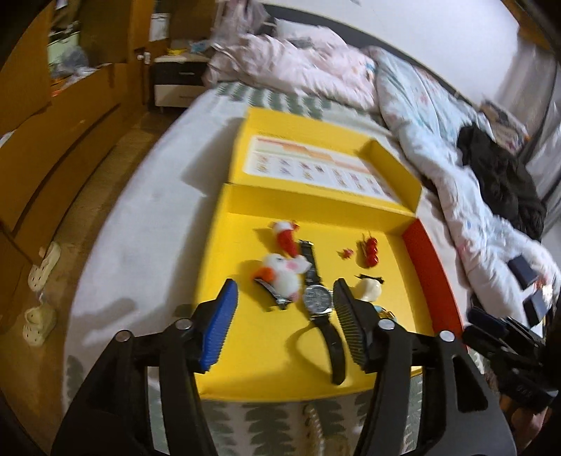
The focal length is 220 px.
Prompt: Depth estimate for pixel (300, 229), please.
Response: around 0.323 m

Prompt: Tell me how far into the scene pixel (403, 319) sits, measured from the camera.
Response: around 0.250 m

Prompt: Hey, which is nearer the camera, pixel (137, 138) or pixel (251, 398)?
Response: pixel (251, 398)

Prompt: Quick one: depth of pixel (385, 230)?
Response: around 0.356 m

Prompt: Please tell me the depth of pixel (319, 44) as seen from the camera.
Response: around 0.804 m

